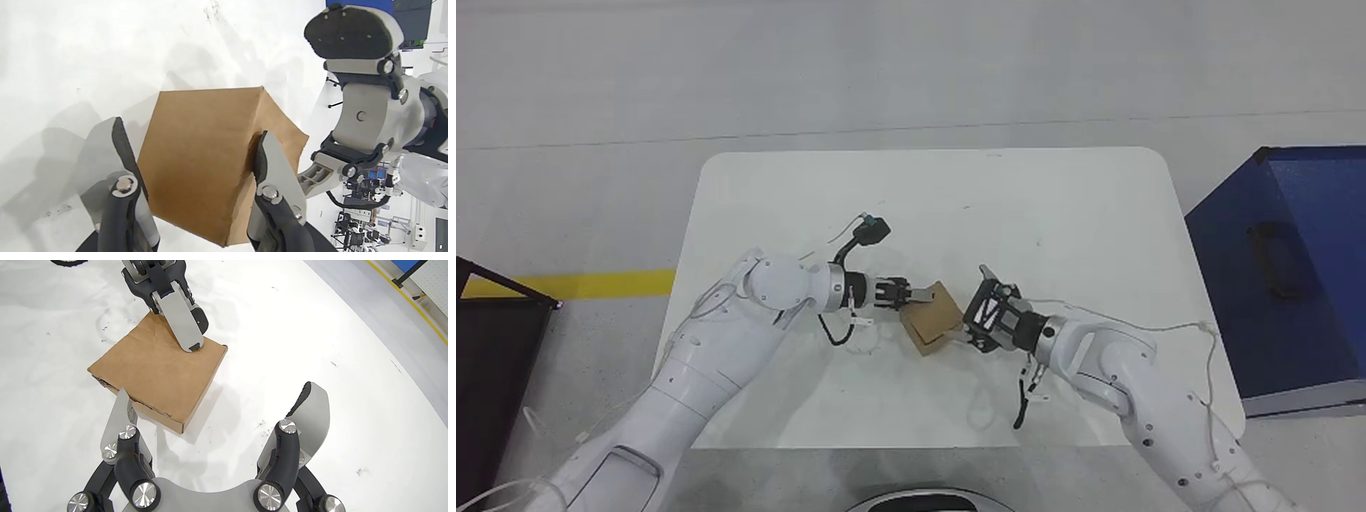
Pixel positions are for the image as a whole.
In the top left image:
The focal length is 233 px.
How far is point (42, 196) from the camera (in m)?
0.11
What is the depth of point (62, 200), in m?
0.12
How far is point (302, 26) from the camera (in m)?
0.39
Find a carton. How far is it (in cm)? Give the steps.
Location: (201, 168)
Opposite edges: (162, 219), (255, 87)
Span in pixels = sqrt((255 - 162)^2 + (219 - 87)^2) = 161 px
Real span ≈ 9.0 cm
Distance = focal length * real span / span in pixels = 233 * 9.0 / 161 = 13.0 cm
